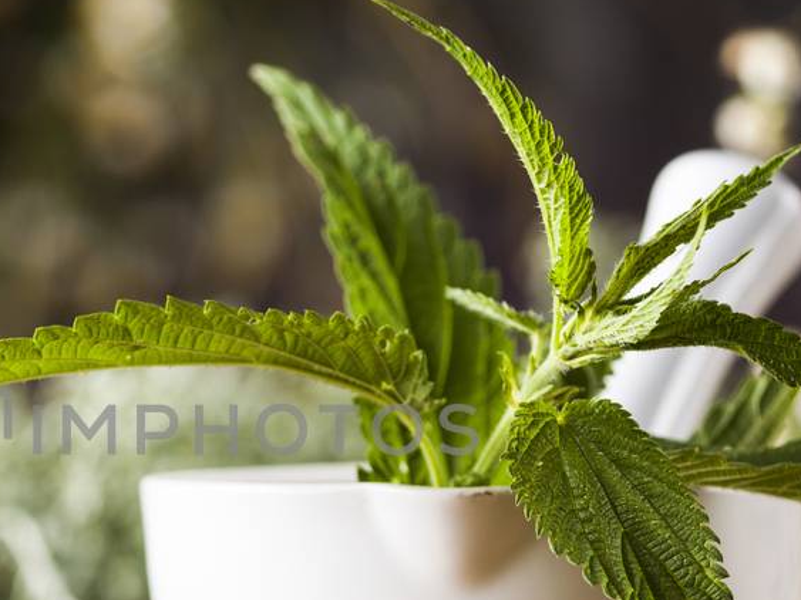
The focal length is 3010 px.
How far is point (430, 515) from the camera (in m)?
0.40
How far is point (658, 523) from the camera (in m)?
0.38
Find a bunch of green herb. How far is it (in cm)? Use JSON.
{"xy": [551, 403], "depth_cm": 40.2}
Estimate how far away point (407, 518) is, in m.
0.40
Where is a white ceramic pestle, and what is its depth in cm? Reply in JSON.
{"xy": [739, 286], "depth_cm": 45.2}
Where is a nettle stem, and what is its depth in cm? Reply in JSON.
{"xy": [525, 395], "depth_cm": 40.3}
